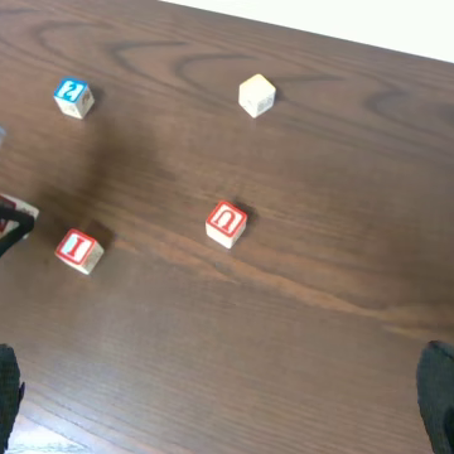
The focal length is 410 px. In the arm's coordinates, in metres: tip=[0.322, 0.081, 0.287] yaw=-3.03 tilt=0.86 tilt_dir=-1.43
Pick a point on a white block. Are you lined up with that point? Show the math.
White block: at (256, 90)
Where the gripper would land if it went straight down: (223, 401)
Gap right in the picture ≈ 0.037 m
Gap up in the picture ≈ 0.321 m
Picture right, in the arm's axes = (cos(yaw), sin(yaw)) = (cos(-3.03), sin(-3.03)) = (-0.994, -0.111)
Picture up, in the arm's axes = (-sin(yaw), cos(yaw)) = (0.111, -0.994)
Move = gap right · picture right + gap up · picture up = 0.037 · (-0.994, -0.111) + 0.321 · (0.111, -0.994) = (-0.001, -0.323) m
Target = tip + move = (0.322, 0.081) + (-0.001, -0.323) = (0.321, -0.242) m
Length of the move = √((-0.001)² + (-0.323)²) = 0.323 m
Lined up (within 0.02 m)? 0.323 ≥ 0.02, so no
